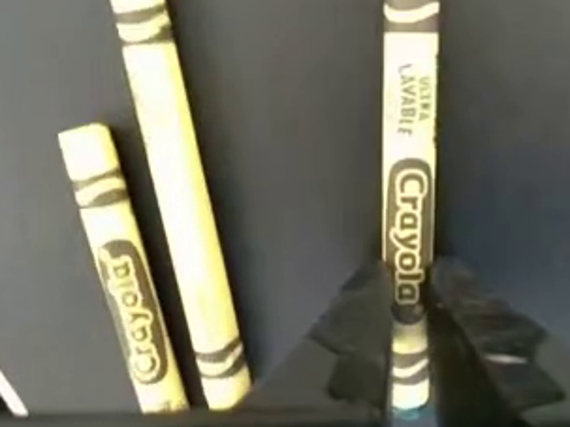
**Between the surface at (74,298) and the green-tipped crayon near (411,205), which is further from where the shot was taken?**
surface at (74,298)

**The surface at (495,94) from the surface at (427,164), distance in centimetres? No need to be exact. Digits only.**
2

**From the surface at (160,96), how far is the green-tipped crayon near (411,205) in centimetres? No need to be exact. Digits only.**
4

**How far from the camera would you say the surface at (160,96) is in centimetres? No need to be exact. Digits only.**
10

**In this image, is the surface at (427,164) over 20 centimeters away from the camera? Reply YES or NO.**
NO

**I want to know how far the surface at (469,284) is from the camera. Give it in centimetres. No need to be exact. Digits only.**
9

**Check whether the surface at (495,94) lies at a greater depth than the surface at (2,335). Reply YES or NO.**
NO

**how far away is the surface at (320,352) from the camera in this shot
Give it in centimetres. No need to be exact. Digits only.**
7

